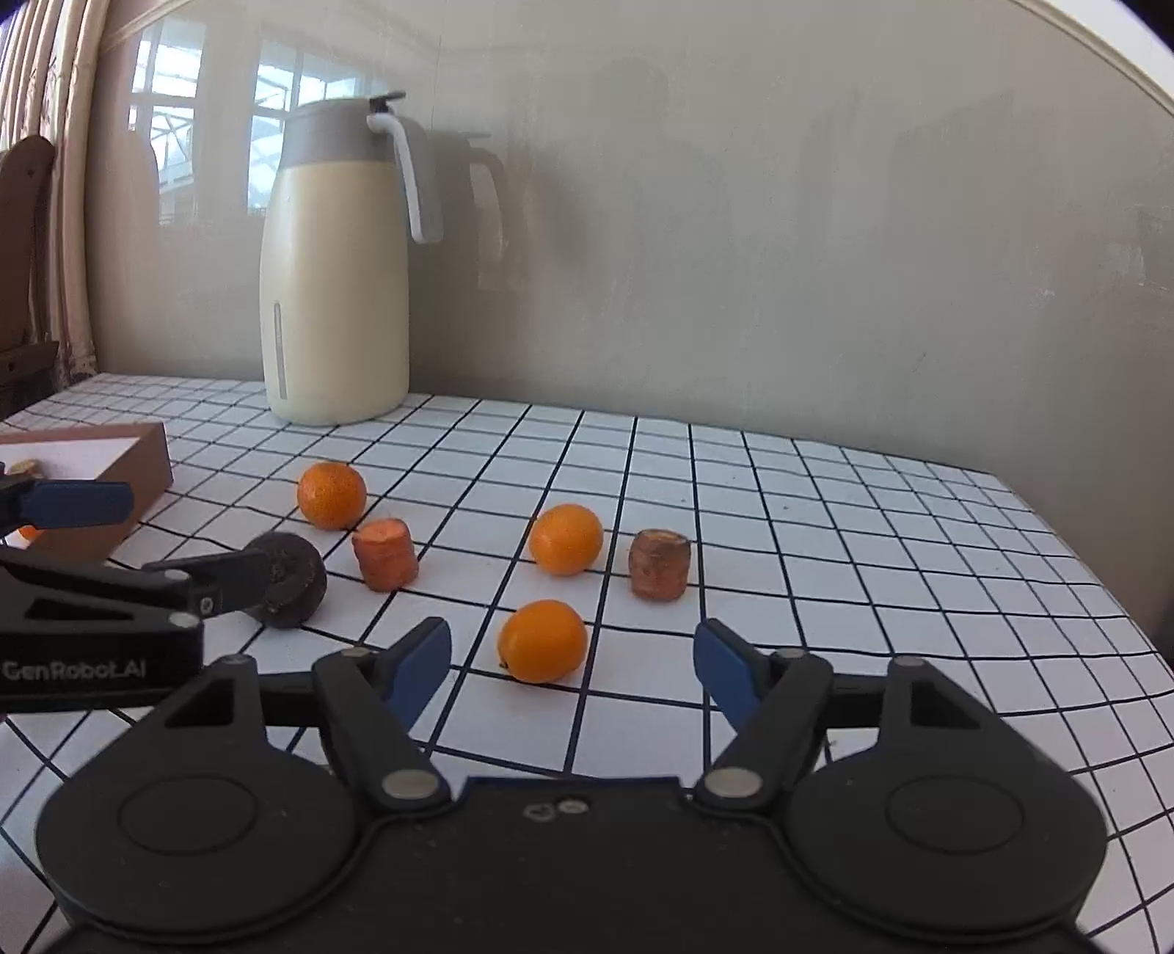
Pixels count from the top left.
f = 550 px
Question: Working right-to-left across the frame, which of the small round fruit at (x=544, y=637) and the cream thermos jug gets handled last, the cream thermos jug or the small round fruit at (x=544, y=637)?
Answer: the cream thermos jug

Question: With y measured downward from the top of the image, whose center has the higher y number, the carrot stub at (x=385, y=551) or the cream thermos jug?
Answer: the carrot stub

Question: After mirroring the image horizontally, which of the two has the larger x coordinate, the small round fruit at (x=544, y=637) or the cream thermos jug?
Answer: the cream thermos jug

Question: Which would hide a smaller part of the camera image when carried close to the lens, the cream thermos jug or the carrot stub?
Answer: the carrot stub

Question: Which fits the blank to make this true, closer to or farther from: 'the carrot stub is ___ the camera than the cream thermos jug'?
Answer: closer to

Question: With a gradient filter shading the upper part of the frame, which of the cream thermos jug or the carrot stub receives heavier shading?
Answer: the cream thermos jug

